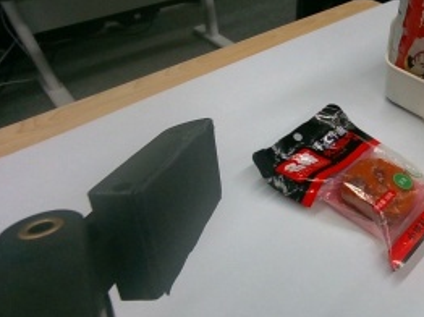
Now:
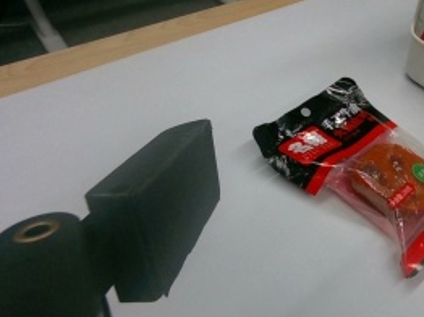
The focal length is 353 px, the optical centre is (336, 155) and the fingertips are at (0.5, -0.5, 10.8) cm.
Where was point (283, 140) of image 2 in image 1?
[279, 162]
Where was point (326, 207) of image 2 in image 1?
[320, 217]
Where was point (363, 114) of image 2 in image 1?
[349, 134]
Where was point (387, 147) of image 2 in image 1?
[371, 162]
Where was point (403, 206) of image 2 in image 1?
[387, 210]
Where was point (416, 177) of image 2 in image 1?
[397, 184]
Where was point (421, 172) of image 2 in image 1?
[402, 180]
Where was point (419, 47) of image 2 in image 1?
[395, 73]
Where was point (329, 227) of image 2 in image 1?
[324, 234]
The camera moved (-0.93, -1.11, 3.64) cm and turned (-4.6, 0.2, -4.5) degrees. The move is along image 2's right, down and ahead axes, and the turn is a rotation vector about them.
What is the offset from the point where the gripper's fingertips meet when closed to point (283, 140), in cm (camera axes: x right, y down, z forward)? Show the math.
Same point in image 1: (279, 162)
Lens distortion: small
Corrected for the turn = (279, 162) rotated by (4.6, -0.2, 4.5) degrees = (278, 129)
Parallax in y = 129 - 140 = -11 px
Pixels from centre = 129 - 155 = -26 px
Depth = (focal length × move down - pixels from centre × move ahead) / parallax = (353 × (-1.11) - (-26) × 3.64) / (-11) = (-391.83 - (-94.64)) / (-11) = -297.19 / (-11) = 27.0 cm
Right of the camera = (x - centre x) × depth / focal length = (283 - 336) × 27.0 / 353 = -4.1 cm
Down from the camera = (y - centre y) × depth / focal length = (140 - 155) × 27.0 / 353 = -1.1 cm
From the fingertips = (right, down, depth) - fingertips = (-4.1, -1.1, 27.0) - (0.5, -0.5, 10.8) = (-4.6, -0.6, 16.2) cm
Between the fingers? no
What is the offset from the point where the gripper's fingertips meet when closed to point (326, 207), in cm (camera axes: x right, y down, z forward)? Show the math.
Same point in image 1: (320, 217)
Lens distortion: small
Corrected for the turn = (320, 217) rotated by (4.6, -0.2, 4.5) degrees = (315, 187)
Parallax in y = 187 - 207 = -20 px
Pixels from centre = 187 - 155 = 32 px
Depth = (focal length × move down - pixels from centre × move ahead) / parallax = (353 × (-1.11) - 32 × 3.64) / (-20) = (-391.83 - 116.48) / (-20) = -508.31 / (-20) = 25.4 cm
Right of the camera = (x - centre x) × depth / focal length = (326 - 336) × 25.4 / 353 = -0.7 cm
Down from the camera = (y - centre y) × depth / focal length = (207 - 155) × 25.4 / 353 = 3.7 cm
From the fingertips = (right, down, depth) - fingertips = (-0.7, 3.7, 25.4) - (0.5, -0.5, 10.8) = (-1.2, 4.2, 14.6) cm
Between the fingers? no
